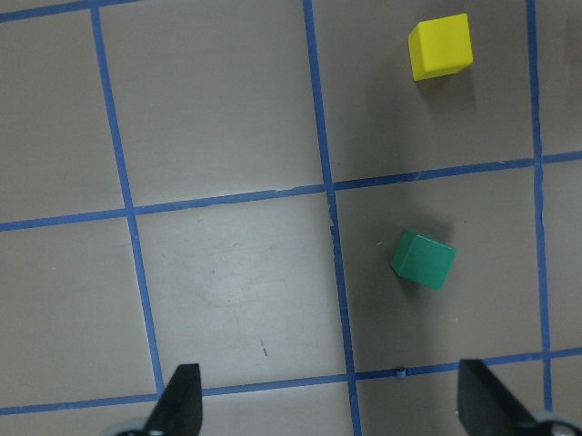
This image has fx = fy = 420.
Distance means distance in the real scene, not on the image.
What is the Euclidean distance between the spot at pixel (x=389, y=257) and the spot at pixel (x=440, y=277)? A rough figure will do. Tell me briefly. Roughly 0.07 m in a straight line.
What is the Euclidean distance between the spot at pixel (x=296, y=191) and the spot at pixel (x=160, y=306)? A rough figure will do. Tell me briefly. Roughly 0.22 m in a straight line.
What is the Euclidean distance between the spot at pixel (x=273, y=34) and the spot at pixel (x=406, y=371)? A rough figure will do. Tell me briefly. Roughly 0.43 m in a straight line.
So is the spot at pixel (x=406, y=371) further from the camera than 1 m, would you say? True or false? False.
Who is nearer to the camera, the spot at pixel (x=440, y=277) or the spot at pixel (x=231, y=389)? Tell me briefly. It looks like the spot at pixel (x=440, y=277) is nearer.
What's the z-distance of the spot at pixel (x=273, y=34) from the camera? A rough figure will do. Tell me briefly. It's about 0.47 m away.
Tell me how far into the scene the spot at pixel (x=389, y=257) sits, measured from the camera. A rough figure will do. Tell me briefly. Its depth is about 0.50 m.
